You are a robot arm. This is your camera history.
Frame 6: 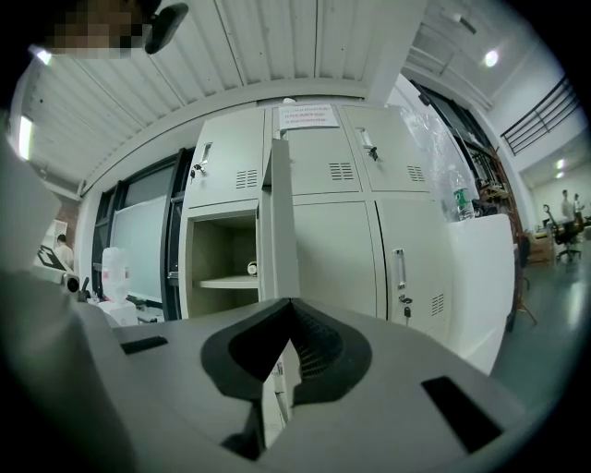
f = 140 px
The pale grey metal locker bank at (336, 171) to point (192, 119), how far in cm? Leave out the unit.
174.9

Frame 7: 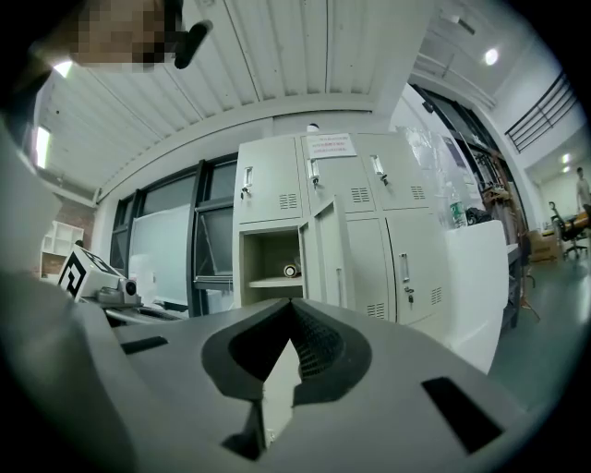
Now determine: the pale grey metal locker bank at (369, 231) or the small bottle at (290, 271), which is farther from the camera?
small bottle

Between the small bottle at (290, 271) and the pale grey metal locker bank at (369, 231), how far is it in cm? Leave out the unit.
37.5

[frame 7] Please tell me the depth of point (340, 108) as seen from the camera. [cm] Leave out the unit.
113.2

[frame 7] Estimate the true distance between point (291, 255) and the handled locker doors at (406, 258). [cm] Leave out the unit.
61.1

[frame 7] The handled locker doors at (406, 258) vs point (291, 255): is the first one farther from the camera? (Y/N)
N

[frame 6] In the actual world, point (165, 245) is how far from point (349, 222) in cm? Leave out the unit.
160.9

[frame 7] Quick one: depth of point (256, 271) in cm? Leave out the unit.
69.0

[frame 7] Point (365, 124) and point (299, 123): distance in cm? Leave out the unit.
68.1

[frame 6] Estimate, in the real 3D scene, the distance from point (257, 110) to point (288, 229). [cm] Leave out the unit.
61.8

